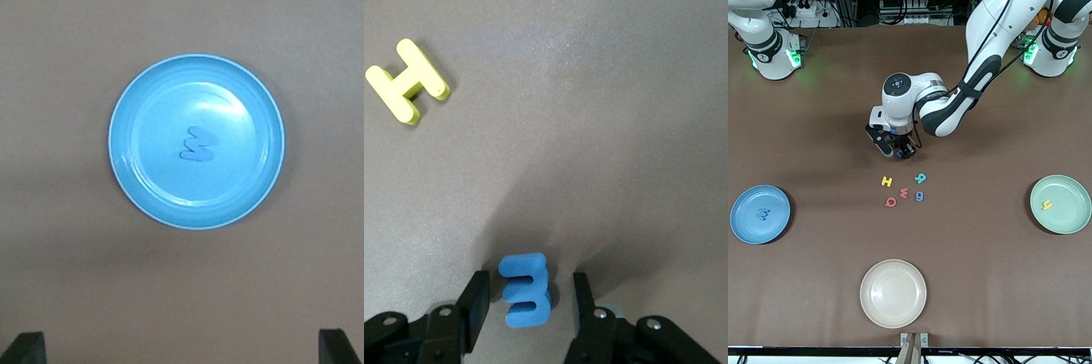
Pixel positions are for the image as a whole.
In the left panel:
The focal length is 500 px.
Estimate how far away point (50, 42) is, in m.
0.57
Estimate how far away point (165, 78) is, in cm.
56.1
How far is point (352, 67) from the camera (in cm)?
57.1
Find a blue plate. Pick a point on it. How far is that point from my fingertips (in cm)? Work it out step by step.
Where the fingertips would meet: at (183, 340), depth ≈ 16.4 cm
Blue plate: at (140, 176), depth ≈ 57.6 cm
Forward = object depth - fingertip depth = 57.6 - 16.4 = 41.2 cm
Right of the fingertips ≈ -7.6 cm
Down from the fingertips ≈ -3.9 cm
Straight-line distance = √(forward² + right² + down²) = √(41.2² + (-7.6)² + (-3.9)²) = 42.1 cm
